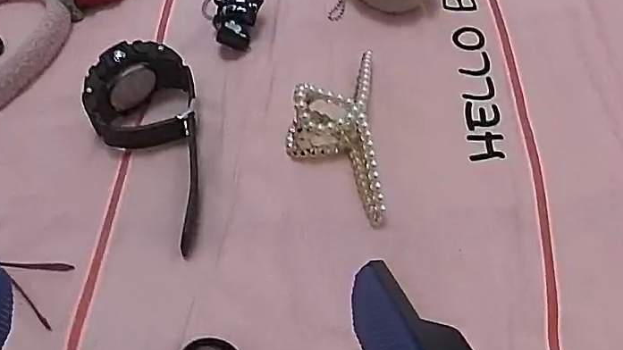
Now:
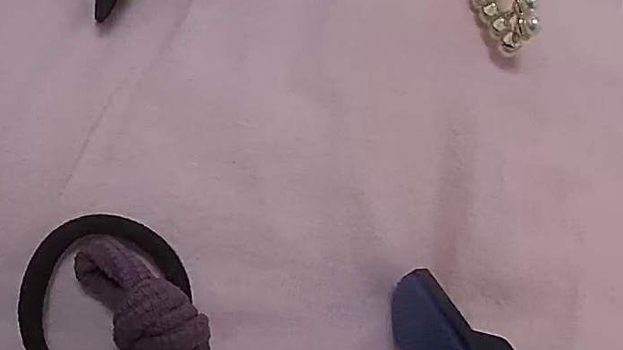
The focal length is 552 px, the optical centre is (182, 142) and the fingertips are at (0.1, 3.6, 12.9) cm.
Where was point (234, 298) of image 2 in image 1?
out of view
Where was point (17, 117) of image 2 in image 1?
[158, 304]
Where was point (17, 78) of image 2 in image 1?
[153, 287]
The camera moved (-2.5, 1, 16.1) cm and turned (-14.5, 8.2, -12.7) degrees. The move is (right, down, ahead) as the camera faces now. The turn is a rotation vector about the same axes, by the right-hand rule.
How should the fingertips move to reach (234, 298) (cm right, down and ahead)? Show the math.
Match in image 1: out of view, so can't triangulate
Depth ≈ 10.3 cm
Right of the camera = (x - centre x) · depth / focal length = (234 - 182) · 10.3 / 552 = 1.0 cm
Down from the camera = (y - centre y) · depth / focal length = (298 - 142) · 10.3 / 552 = 2.9 cm
From the fingertips = (right, down, depth) - fingertips = (1.0, 2.9, 10.3) - (0.1, 3.6, 12.9) = (0.9, -0.7, -2.6) cm
Between the fingers? maybe
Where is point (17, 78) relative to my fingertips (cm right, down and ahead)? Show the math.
Match in image 1: (153, 287)
Lens distortion: too large to triangulate
Depth ≈ 12.1 cm
Right of the camera ≈ -3.8 cm
Down from the camera ≈ -1.5 cm
From the fingertips = (right, down, depth) - fingertips = (-3.8, -1.5, 12.1) - (0.1, 3.6, 12.9) = (-3.9, -5.1, -0.8) cm
Between the fingers? no
